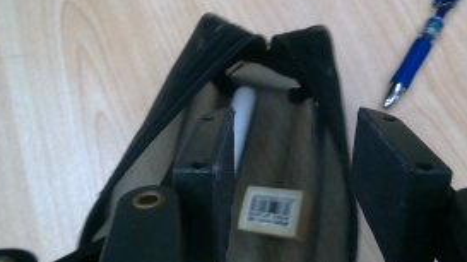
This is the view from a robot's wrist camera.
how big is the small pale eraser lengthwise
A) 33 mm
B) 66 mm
A)
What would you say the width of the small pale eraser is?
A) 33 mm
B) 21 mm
B)
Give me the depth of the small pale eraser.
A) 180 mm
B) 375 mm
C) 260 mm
A)
